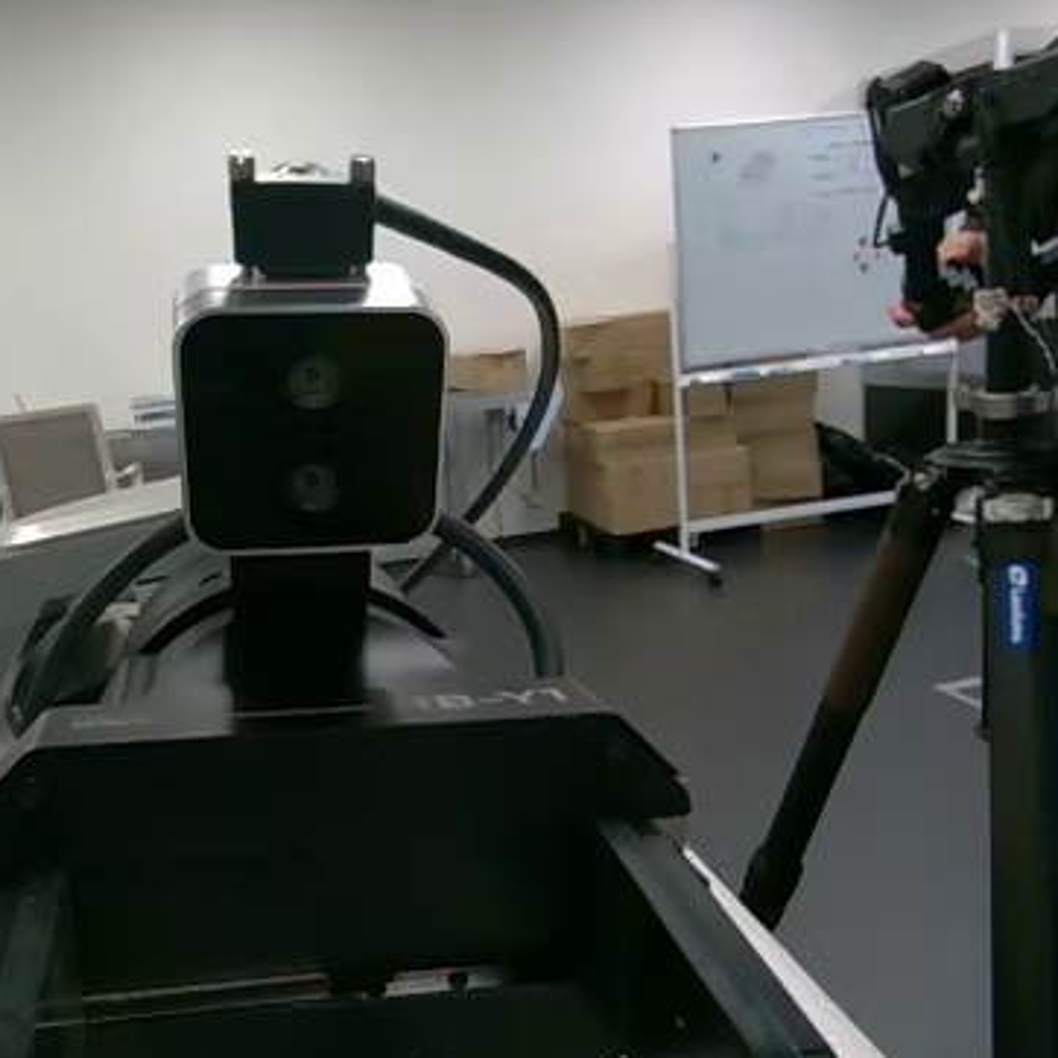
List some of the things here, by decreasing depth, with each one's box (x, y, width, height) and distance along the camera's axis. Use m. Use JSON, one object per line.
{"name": "brown cardboard box", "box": [748, 424, 76, 82], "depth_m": 4.943}
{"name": "brown cardboard box", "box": [561, 310, 111, 82], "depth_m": 4.932}
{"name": "brown cardboard box", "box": [447, 348, 82, 49], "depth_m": 4.859}
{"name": "brown cardboard box", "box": [731, 374, 84, 73], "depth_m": 4.858}
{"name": "brown cardboard box", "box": [567, 421, 184, 114], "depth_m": 4.849}
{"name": "brown cardboard box", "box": [684, 383, 47, 35], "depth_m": 4.805}
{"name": "white whiteboard", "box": [672, 114, 228, 257], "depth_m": 4.214}

